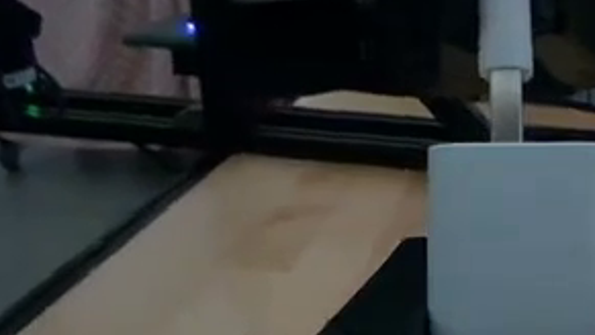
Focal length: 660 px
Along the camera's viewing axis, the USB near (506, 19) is 91 millimetres out.
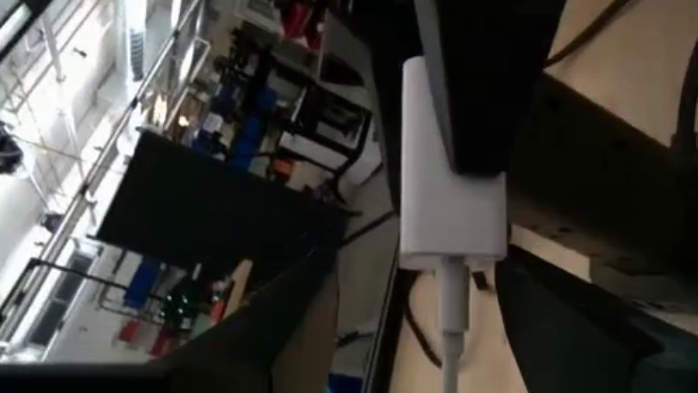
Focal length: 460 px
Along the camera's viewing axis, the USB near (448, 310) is 96 millimetres out.
